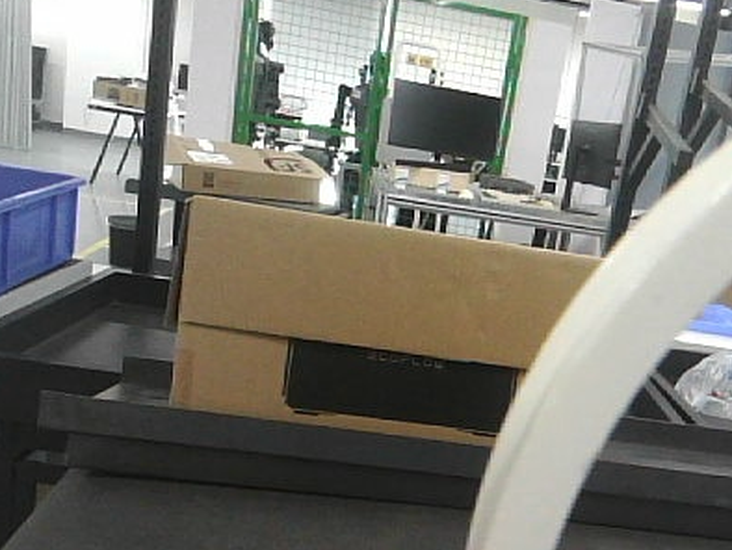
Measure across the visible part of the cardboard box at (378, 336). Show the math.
Physical span ~ 21.3 cm
Edges: (364, 430), (396, 228)
Apparent span = sqrt((396 - 364)**2 + (430 - 228)**2) = 205 px
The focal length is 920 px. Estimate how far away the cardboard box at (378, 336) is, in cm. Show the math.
Depth = focal length * physical span / apparent span = 920 * 21.3 / 205 = 95.6 cm
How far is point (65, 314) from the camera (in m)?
1.548
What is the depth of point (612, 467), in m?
0.970
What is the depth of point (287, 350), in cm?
93.9
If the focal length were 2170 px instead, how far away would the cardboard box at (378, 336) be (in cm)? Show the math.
Depth = focal length * physical span / apparent span = 2170 * 21.3 / 205 = 225.5 cm
